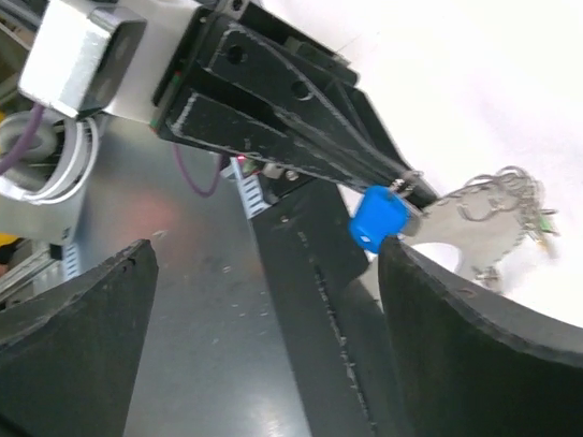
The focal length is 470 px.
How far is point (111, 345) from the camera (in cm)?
10.6
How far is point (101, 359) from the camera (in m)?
0.10
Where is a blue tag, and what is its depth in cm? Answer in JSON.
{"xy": [378, 222], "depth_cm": 20.9}
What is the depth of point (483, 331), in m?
0.08
